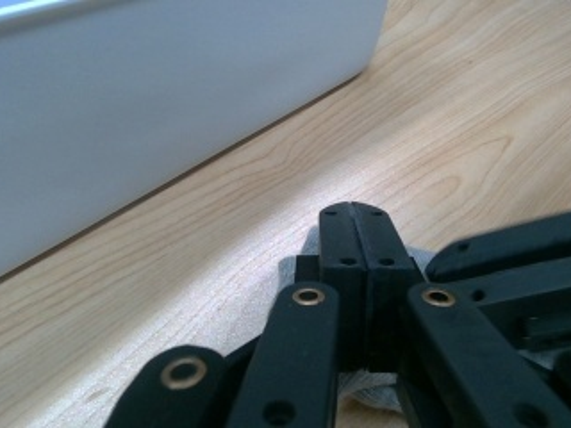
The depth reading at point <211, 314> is 0.13 m.
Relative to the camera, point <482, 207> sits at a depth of 0.16 m.
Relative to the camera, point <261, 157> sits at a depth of 0.18 m.
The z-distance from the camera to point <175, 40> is 0.12 m.
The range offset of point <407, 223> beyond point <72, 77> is 0.05 m.
